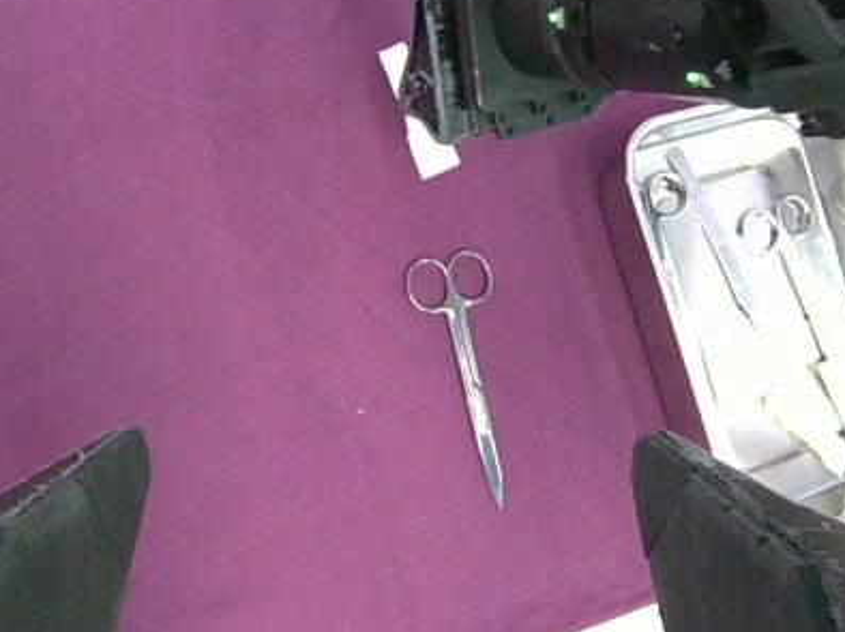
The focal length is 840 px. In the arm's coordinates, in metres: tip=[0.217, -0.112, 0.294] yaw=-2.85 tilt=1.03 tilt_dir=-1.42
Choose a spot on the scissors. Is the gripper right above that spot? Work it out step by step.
Scissors: at (453, 307)
Going straight down, the gripper lands at: (272, 462)
Error right in the image ~ 0.095 m
Error up in the image ~ 0.082 m
Image right, in the arm's axes = (cos(yaw), sin(yaw)) = (cos(-2.85), sin(-2.85)) = (-0.958, -0.287)
Image up, in the arm's axes = (-sin(yaw), cos(yaw)) = (0.287, -0.958)
Move = error right * image right + error up * image up = 0.095 * (-0.958, -0.287) + 0.082 * (0.287, -0.958) = (-0.067, -0.106) m
Goal = tip + move = (0.217, -0.112) + (-0.067, -0.106) = (0.150, -0.218) m
Length of the move = sqrt((-0.067)**2 + (-0.106)**2) = 0.125 m
Lined up (within 0.02 m)? 0.125 >= 0.02, so no
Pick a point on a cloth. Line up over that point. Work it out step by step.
Cloth: at (125, 196)
Going straight down, the gripper lands at: (272, 462)
Error right in the image ~ -0.076 m
Error up in the image ~ 0.130 m
Image right, in the arm's axes = (cos(yaw), sin(yaw)) = (cos(-2.85), sin(-2.85)) = (-0.958, -0.287)
Image up, in the arm's axes = (-sin(yaw), cos(yaw)) = (0.287, -0.958)
Move = error right * image right + error up * image up = -0.076 * (-0.958, -0.287) + 0.130 * (0.287, -0.958) = (0.110, -0.103) m
Goal = tip + move = (0.217, -0.112) + (0.110, -0.103) = (0.327, -0.215) m
Length of the move = sqrt(0.110**2 + (-0.103)**2) = 0.151 m
Already lined up (within 0.02 m)? 0.151 >= 0.02, so no
